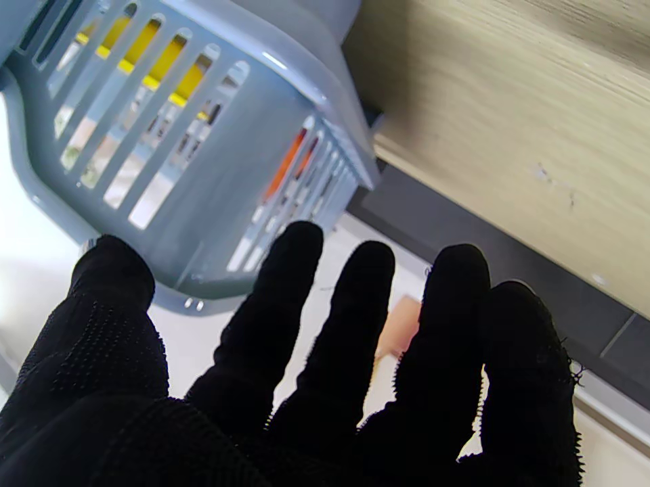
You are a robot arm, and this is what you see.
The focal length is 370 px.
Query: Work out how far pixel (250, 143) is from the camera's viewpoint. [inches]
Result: The camera is 7.4 in from pixel (250, 143).
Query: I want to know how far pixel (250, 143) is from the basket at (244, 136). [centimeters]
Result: About 0.5 cm apart.
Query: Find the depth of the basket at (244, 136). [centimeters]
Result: I'd estimate 18.6 cm.
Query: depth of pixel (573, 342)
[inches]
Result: Roughly 20.3 in from the viewpoint.
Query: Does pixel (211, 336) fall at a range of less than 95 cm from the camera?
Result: Yep.
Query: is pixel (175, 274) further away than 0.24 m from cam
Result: Nope.
